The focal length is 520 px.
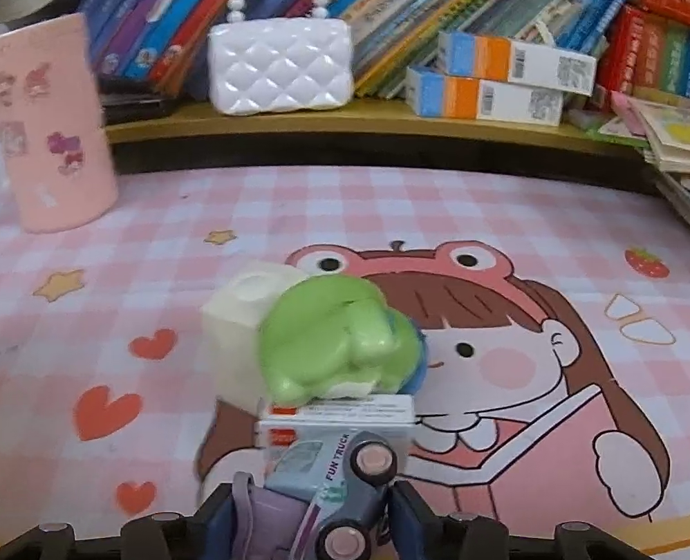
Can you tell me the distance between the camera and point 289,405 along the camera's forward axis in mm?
169

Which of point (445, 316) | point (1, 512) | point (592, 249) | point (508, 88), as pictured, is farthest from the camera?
point (508, 88)

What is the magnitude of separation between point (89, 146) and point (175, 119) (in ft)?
0.38

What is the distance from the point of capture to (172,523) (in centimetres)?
9.2

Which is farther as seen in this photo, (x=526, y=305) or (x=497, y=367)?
(x=526, y=305)

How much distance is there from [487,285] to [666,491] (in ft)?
0.51

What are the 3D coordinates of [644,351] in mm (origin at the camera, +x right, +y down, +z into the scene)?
(168, 33, 253)

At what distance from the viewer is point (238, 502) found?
4.68 inches

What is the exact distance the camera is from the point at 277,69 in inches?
16.60

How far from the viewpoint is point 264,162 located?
1.566 ft

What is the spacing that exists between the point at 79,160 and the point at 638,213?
0.46 meters

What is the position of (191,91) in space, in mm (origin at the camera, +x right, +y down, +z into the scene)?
(-149, -194, 479)

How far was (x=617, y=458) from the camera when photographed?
0.632 feet

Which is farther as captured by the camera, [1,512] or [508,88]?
[508,88]

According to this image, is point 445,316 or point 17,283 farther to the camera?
point 17,283

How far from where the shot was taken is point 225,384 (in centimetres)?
20.7

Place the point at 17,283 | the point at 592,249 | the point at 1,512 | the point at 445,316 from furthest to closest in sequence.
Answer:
1. the point at 592,249
2. the point at 17,283
3. the point at 445,316
4. the point at 1,512

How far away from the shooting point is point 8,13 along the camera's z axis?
1.247 feet

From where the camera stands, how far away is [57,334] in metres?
0.25

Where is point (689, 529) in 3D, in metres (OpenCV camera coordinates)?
(0.146, 0.095, 0.160)

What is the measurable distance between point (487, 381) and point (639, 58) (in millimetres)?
506

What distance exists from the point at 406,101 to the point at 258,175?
0.17 meters

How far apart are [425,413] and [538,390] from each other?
58 mm
